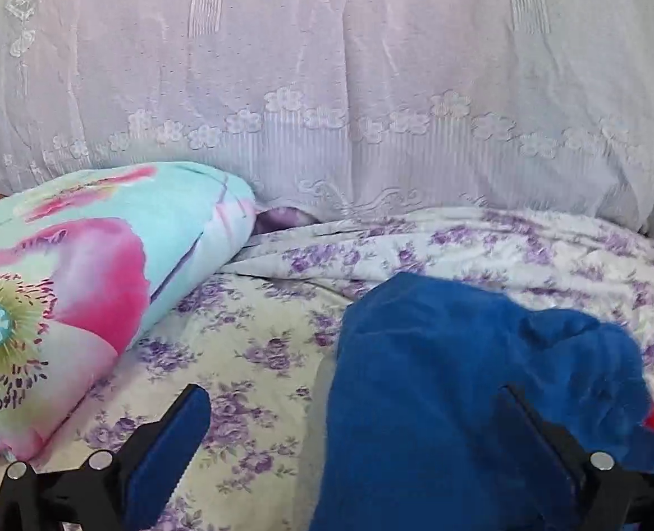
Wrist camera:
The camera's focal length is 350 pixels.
Check whether the distance from the camera to the purple-flowered bedsheet at x=254, y=327 is below 20 inches.
Answer:
Yep
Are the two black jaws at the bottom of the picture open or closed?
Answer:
They are wide open.
Looking at this photo, what's the depth of the spot at x=456, y=417? Reply in plain English.
Answer:
The depth is 4.9 inches.
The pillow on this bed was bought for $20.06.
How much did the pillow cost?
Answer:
It cost $20.06
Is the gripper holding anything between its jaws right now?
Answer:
No, nothing is gripped between its jaws.
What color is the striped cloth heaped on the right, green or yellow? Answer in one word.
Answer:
Blue
